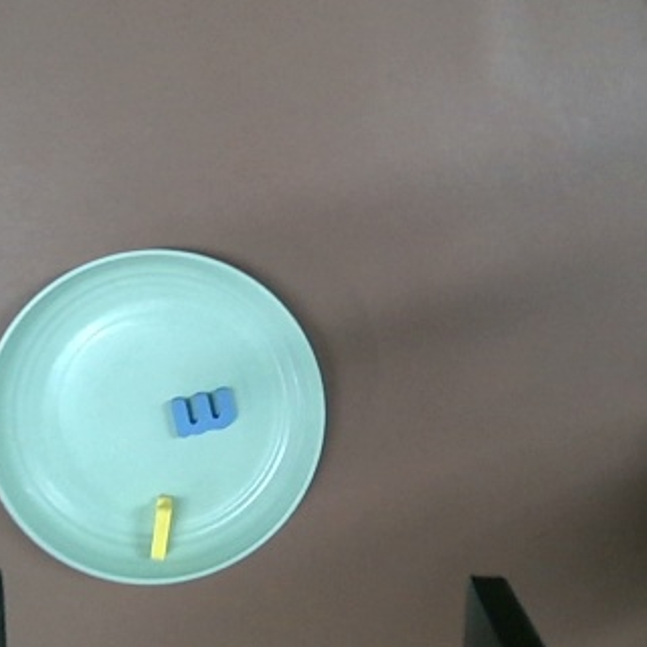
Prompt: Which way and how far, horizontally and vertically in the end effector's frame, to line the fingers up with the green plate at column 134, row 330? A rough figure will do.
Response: Left by 8 cm, up by 3 cm.

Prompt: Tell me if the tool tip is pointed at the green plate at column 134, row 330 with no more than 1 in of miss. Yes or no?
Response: No.

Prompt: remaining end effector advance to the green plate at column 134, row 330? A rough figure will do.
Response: 31 cm.

